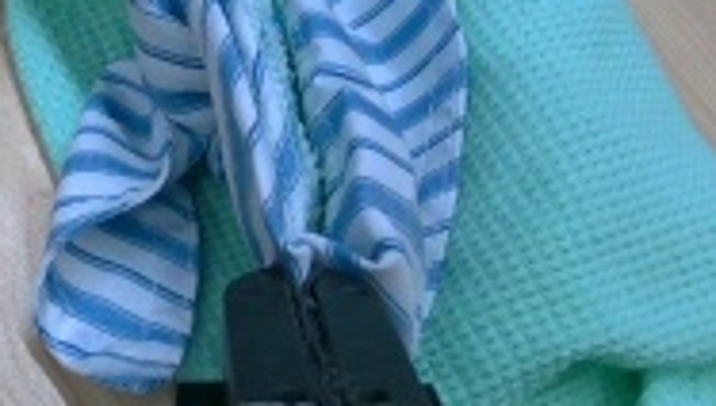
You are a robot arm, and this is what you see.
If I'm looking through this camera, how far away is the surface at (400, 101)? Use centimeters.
The surface at (400, 101) sits about 14.0 centimeters away.
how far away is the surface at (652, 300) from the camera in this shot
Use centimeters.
I'd estimate 14.8 centimeters.
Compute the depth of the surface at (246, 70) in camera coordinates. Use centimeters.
The depth is 11.9 centimeters.
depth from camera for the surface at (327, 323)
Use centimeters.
About 9.1 centimeters.
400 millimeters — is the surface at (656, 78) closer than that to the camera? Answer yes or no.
Yes
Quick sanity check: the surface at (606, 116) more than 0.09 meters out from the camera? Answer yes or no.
Yes
